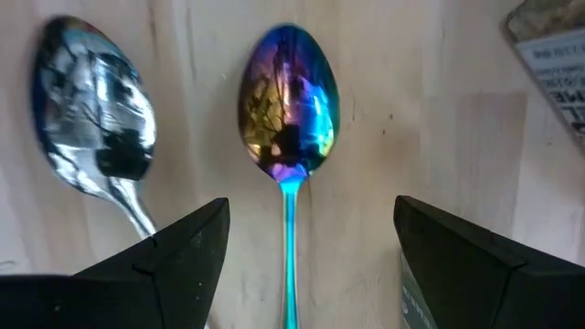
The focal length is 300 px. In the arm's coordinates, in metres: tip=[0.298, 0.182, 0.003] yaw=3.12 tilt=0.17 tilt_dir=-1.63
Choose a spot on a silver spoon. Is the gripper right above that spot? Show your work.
Silver spoon: at (89, 119)
Where the gripper would land: (316, 203)
Offset right in the image ≈ -0.079 m
Offset up in the image ≈ 0.034 m
Image right, in the arm's axes = (cos(yaw), sin(yaw)) = (cos(3.12), sin(3.12)) = (-1.000, 0.022)
Image up, in the arm's axes = (-sin(yaw), cos(yaw)) = (-0.022, -1.000)
Move = offset right * image right + offset up * image up = -0.079 * (-1.000, 0.022) + 0.034 * (-0.022, -1.000) = (0.078, -0.036) m
Goal = tip + move = (0.298, 0.182) + (0.078, -0.036) = (0.376, 0.146) m
Length of the move = sqrt(0.078^2 + (-0.036)^2) = 0.086 m
Lined up (within 0.02 m)? 0.086 >= 0.02, so no
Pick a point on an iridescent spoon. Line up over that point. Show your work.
Iridescent spoon: at (287, 104)
Where the gripper would land: (316, 203)
Offset right in the image ≈ -0.012 m
Offset up in the image ≈ 0.039 m
Image right, in the arm's axes = (cos(yaw), sin(yaw)) = (cos(3.12), sin(3.12)) = (-1.000, 0.022)
Image up, in the arm's axes = (-sin(yaw), cos(yaw)) = (-0.022, -1.000)
Move = offset right * image right + offset up * image up = -0.012 * (-1.000, 0.022) + 0.039 * (-0.022, -1.000) = (0.011, -0.039) m
Goal = tip + move = (0.298, 0.182) + (0.011, -0.039) = (0.309, 0.143) m
Length of the move = sqrt(0.011^2 + (-0.039)^2) = 0.041 m
Lined up before moving (within 0.02 m)? 0.041 >= 0.02, so no
